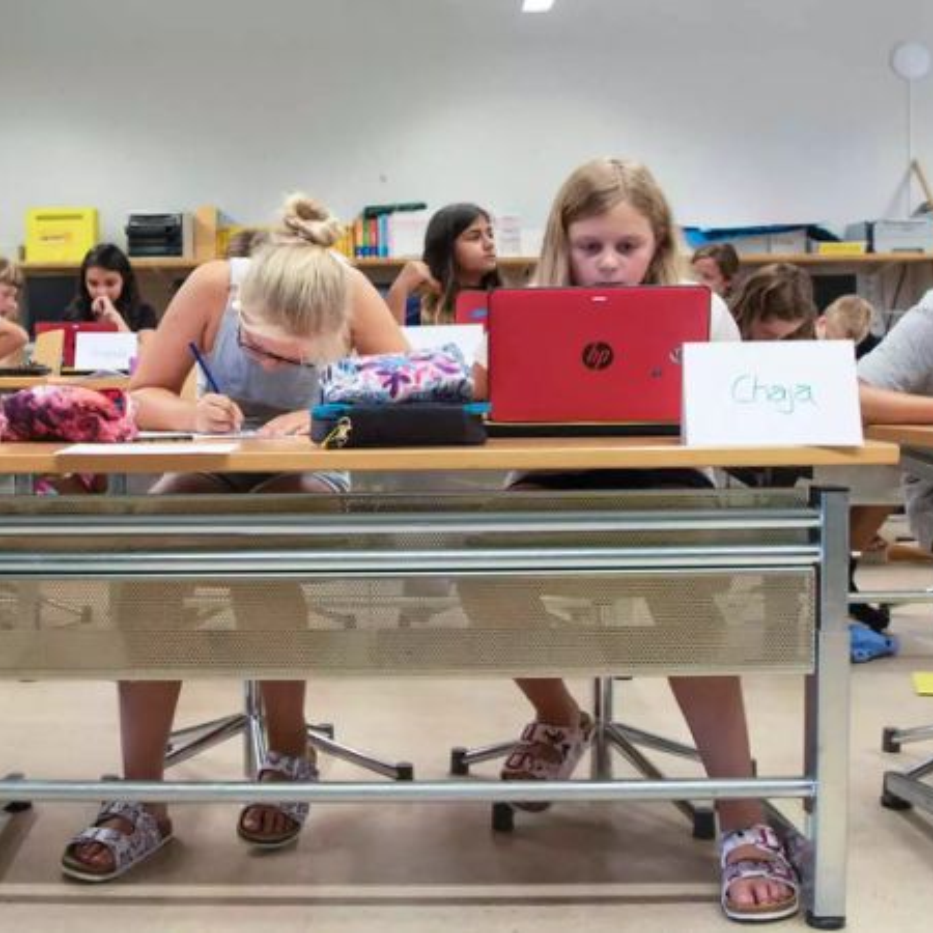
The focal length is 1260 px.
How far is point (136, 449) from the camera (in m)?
1.392
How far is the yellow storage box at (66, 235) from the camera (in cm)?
626.6
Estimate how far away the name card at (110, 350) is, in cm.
373.0
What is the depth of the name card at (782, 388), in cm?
145.5
